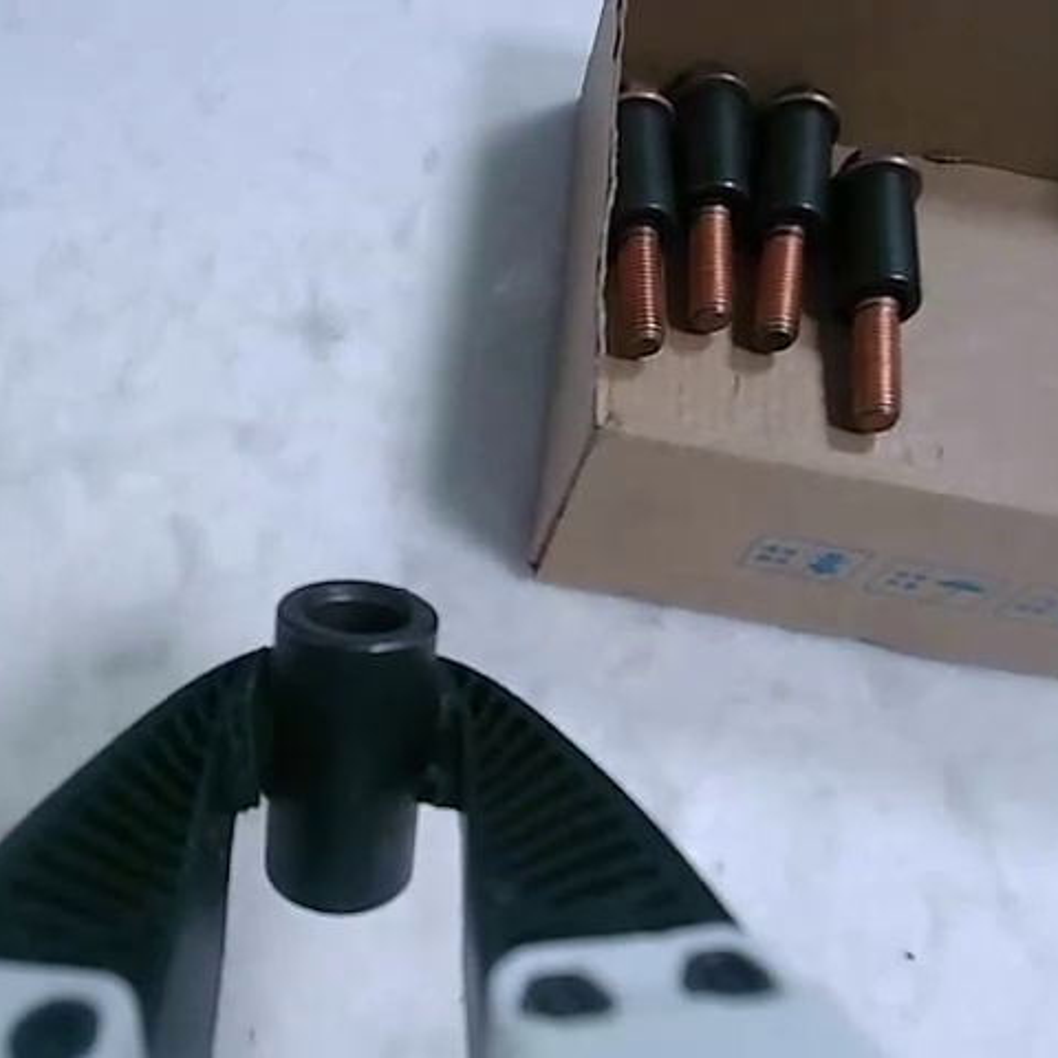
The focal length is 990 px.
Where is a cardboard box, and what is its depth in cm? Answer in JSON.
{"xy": [732, 530], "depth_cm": 16.3}
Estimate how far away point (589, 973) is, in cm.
7.9
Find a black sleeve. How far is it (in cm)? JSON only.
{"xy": [353, 664], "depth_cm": 11.3}
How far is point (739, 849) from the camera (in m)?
0.171
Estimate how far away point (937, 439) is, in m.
0.215
